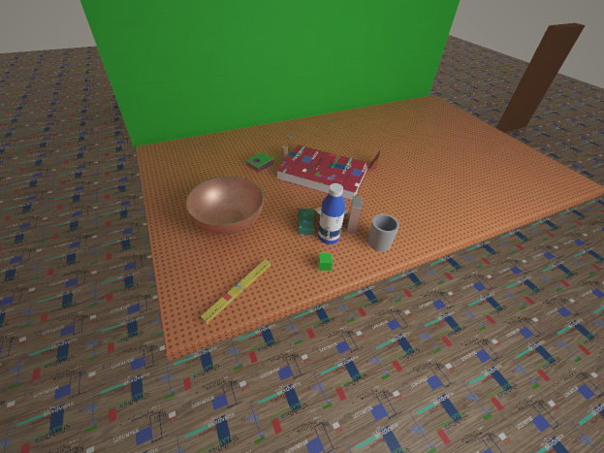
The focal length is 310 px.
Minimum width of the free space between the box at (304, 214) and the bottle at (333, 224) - 0.4 inches
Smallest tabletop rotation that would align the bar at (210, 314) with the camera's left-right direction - 52 deg
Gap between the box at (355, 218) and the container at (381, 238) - 1.2 inches
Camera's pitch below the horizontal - 45 deg
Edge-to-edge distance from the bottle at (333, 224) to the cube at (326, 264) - 2.0 inches
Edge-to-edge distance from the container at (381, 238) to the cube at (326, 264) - 4.3 inches
